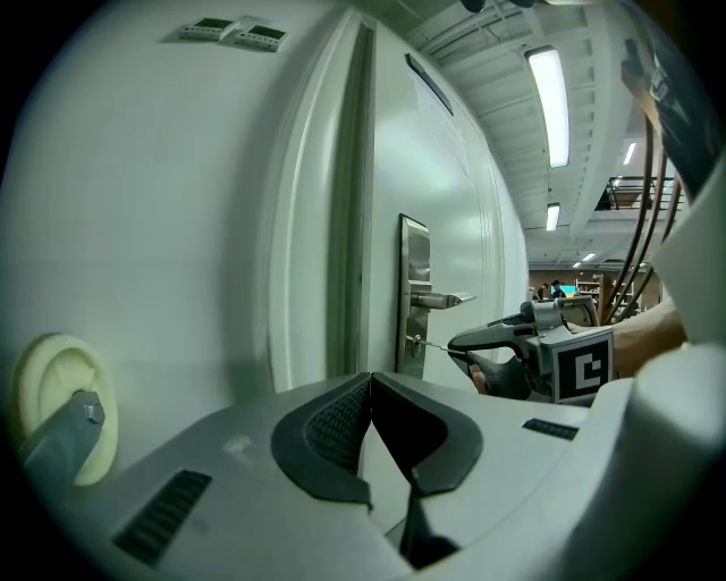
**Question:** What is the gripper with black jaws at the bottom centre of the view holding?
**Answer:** It isn't holding anything; its jaws look empty.

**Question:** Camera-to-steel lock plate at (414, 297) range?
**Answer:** 247 mm

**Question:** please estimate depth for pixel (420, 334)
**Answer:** 263 mm

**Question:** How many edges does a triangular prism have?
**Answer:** Nine

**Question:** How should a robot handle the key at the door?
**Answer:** Grip it firmly by its head and turn it gently, keeping it straight so it doesn't bend or snap.

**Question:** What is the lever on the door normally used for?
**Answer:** It is pressed down to unlatch the door so it can be opened.

